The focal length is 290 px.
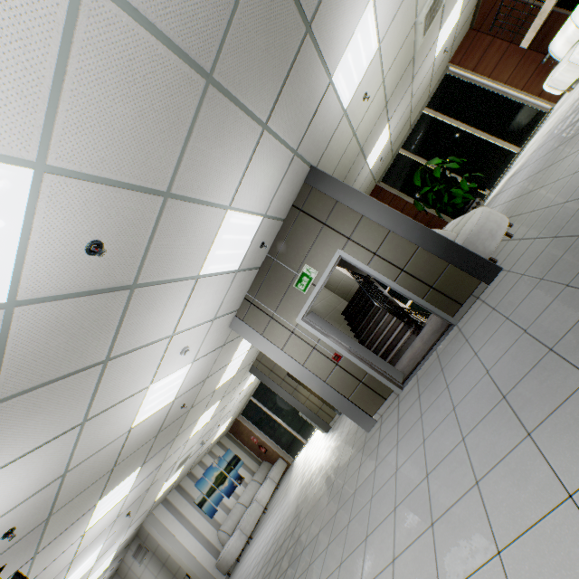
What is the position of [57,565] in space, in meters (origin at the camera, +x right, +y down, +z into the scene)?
(-4.40, 5.24, 5.49)

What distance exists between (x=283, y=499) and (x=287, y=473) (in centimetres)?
366

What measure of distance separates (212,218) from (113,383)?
2.39 meters

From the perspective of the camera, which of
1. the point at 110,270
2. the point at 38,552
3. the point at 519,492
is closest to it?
the point at 519,492

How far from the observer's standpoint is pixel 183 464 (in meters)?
9.55

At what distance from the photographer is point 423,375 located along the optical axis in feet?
14.3

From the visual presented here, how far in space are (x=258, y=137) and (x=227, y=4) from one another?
121cm

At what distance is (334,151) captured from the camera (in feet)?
17.6

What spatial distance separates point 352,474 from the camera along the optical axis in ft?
14.9

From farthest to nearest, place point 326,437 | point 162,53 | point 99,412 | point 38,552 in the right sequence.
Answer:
point 326,437
point 38,552
point 99,412
point 162,53

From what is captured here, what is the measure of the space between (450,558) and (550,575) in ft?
2.33

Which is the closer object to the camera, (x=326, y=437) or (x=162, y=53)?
(x=162, y=53)

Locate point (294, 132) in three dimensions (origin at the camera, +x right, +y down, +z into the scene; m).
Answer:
(0.07, -2.08, 3.84)

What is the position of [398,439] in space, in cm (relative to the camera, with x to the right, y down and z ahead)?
(141, 194, 375)

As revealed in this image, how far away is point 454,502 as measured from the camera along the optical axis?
2098mm

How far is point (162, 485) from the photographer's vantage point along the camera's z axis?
8992 millimetres

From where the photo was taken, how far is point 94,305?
8.69ft

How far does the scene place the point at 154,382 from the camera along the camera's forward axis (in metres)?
4.53

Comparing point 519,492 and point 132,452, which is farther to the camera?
point 132,452

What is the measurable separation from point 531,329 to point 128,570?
1486cm

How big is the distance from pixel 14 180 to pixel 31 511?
14.4 ft

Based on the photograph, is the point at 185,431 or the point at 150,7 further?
the point at 185,431

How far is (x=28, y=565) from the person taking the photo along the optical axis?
4.49 meters
